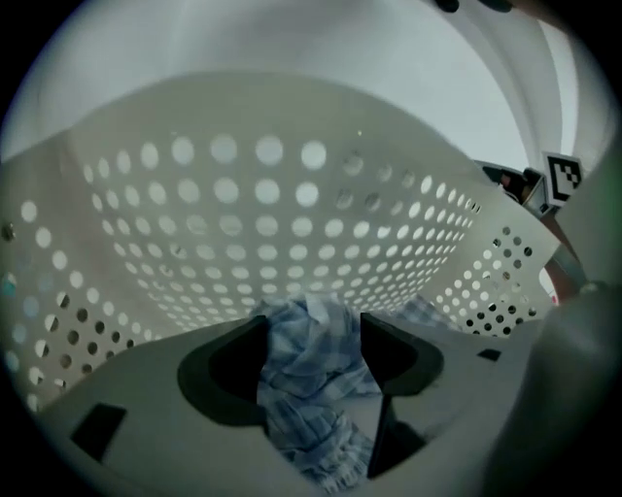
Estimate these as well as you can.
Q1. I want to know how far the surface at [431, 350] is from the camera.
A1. 39 mm

